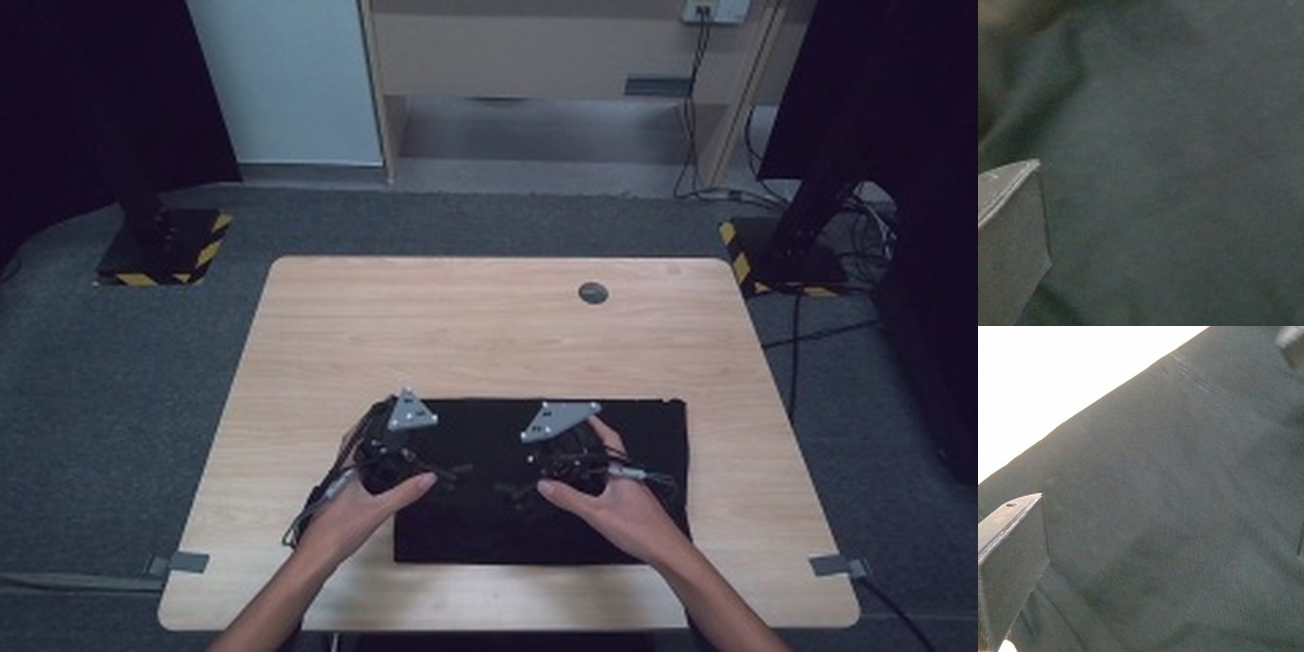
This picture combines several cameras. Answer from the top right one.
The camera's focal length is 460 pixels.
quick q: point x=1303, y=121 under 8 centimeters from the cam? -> No
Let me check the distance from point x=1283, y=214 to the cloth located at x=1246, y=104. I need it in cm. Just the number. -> 4.6
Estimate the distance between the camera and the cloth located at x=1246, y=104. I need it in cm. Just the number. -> 17.6
